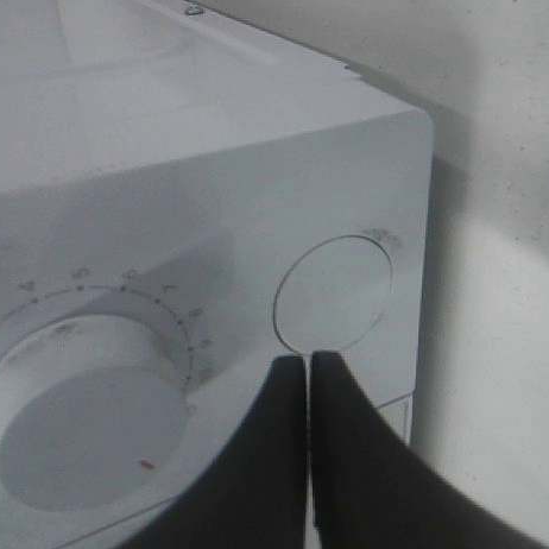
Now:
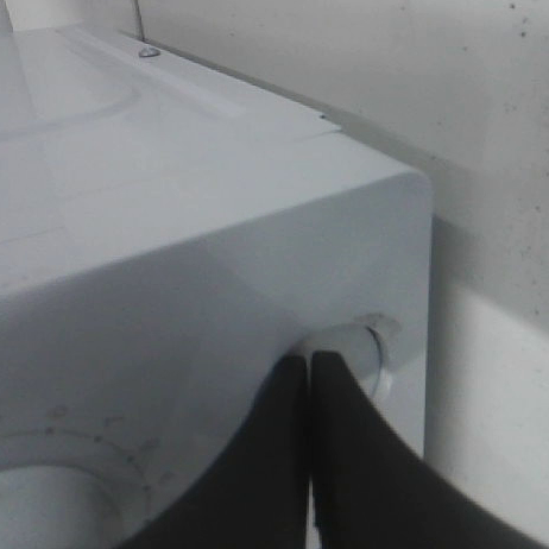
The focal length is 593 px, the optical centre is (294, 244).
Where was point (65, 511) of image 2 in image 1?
[133, 347]
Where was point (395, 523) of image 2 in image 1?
on the gripper
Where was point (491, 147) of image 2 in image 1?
[486, 96]
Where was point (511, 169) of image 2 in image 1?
[501, 114]
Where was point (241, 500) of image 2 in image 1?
on the gripper
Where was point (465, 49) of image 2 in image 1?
[469, 11]
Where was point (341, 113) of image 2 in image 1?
[363, 68]
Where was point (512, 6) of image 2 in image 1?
out of view
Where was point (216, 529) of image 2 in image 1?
on the gripper
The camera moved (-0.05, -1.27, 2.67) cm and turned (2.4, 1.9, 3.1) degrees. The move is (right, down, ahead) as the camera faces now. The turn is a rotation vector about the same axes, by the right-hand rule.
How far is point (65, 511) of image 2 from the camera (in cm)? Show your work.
Same point in image 1: (133, 347)
Lens distortion: small
Corrected for the turn = (133, 347) rotated by (-2.4, -1.9, -3.1) degrees = (117, 383)
Disparity in y = 383 − 511 = -128 px
Pixels from centre = 383 − 244 = 139 px
Depth = (focal length × move down − pixels from centre × move ahead) / disparity = (593 × (-1.27) − 139 × 2.67) / (-128) = (-753.11 − 371.13) / (-128) = -1124.24 / (-128) = 8.8 cm
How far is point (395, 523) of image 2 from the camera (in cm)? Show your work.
Same point in image 1: it moves with the camera, so can't triangulate
Depth by eye ≈ 6.5 cm
